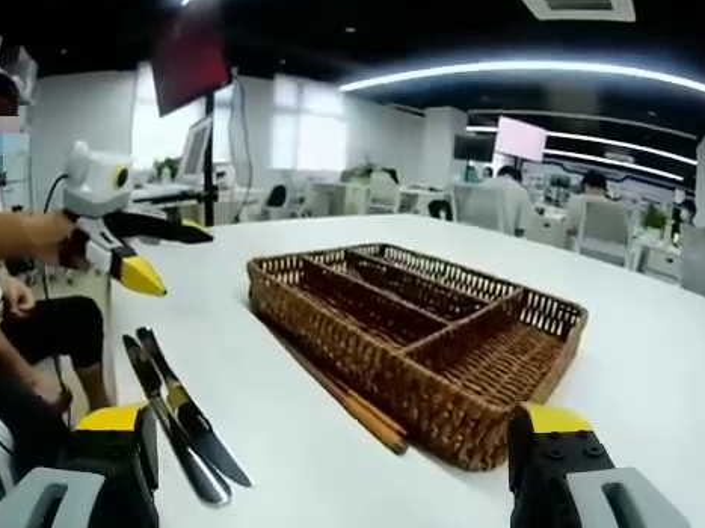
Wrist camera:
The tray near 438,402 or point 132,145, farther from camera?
Point 132,145
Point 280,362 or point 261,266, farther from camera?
Point 261,266
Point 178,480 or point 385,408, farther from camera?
Point 385,408
